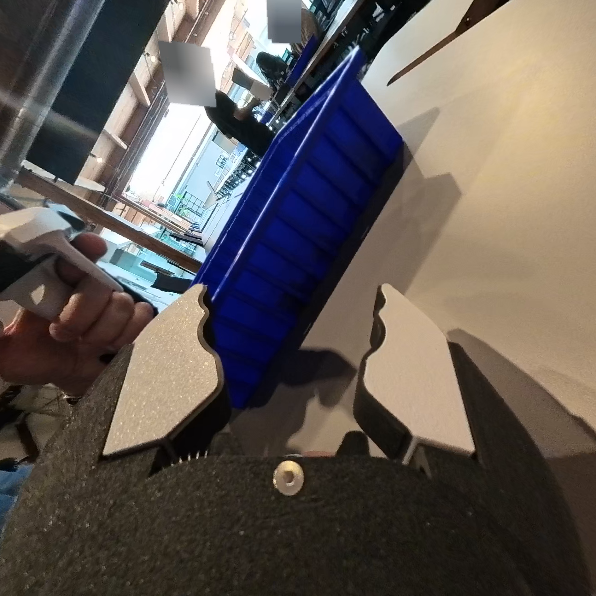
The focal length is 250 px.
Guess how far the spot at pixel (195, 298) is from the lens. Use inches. 4.3
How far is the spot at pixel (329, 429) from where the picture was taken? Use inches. 7.6
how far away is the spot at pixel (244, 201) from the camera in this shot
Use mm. 483
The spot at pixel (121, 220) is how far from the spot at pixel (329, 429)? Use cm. 413.2
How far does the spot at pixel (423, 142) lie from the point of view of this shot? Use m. 0.268
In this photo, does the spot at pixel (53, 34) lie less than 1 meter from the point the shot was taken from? No
